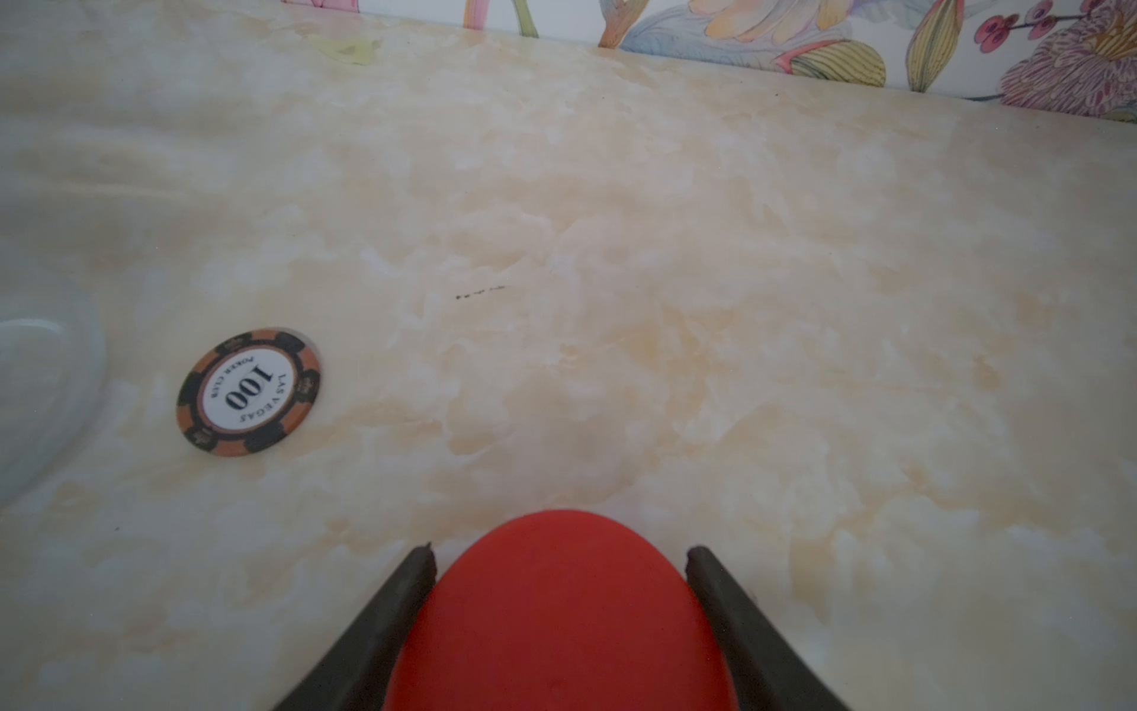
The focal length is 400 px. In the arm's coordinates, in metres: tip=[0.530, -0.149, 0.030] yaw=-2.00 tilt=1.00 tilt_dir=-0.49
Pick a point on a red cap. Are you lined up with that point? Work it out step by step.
Red cap: pixel (559, 616)
Spot straight below the gripper: (563, 572)
Error right in the picture ≈ -0.002 m
Error up in the picture ≈ -0.008 m
Picture right, in the arm's axes = (cos(yaw), sin(yaw)) = (cos(-2.00), sin(-2.00)) = (-0.416, -0.909)
Picture up, in the arm's axes = (-sin(yaw), cos(yaw)) = (0.909, -0.416)
Move = error right * picture right + error up * picture up = -0.002 * (-0.416, -0.909) + (-0.008) * (0.909, -0.416) = (-0.006, 0.005) m
Goal = tip + move = (0.530, -0.149) + (-0.006, 0.005) = (0.524, -0.144) m
Distance to move = sqrt((-0.006)^2 + 0.005^2) = 0.008 m
Lined up (within 0.02 m)? 0.008 < 0.02, so yes
